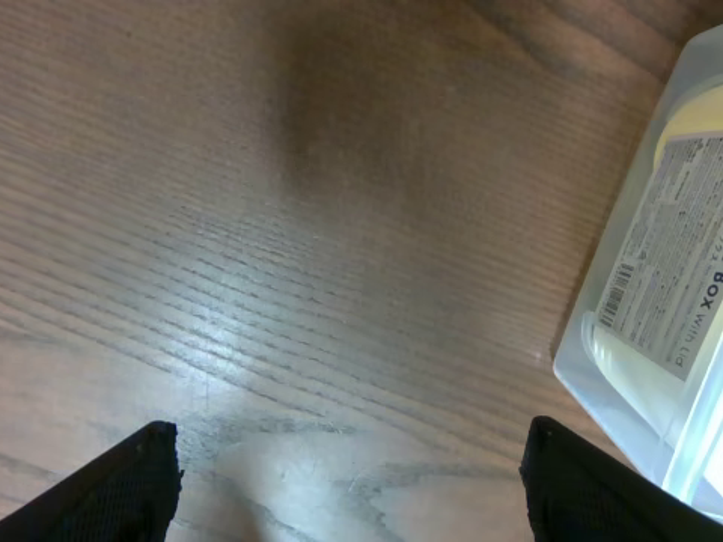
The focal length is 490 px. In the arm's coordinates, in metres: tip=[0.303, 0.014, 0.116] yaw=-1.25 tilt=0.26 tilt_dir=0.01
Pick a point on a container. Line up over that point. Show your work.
Container: at (687, 359)
Going straight down, the gripper lands at: (316, 291)
Error right in the picture ≈ 0.108 m
Error up in the picture ≈ 0.000 m
Picture right, in the arm's axes = (cos(yaw), sin(yaw)) = (cos(-1.25), sin(-1.25)) = (0.315, -0.949)
Picture up, in the arm's axes = (-sin(yaw), cos(yaw)) = (0.949, 0.315)
Move = error right * picture right + error up * picture up = 0.108 * (0.315, -0.949) + 0.000 * (0.949, 0.315) = (0.034, -0.102) m
Target = tip + move = (0.303, 0.014) + (0.034, -0.102) = (0.337, -0.088) m
Length of the move = sqrt(0.034^2 + (-0.102)^2) = 0.108 m
Lined up to begin with (within 0.02 m)? 0.108 >= 0.02, so no
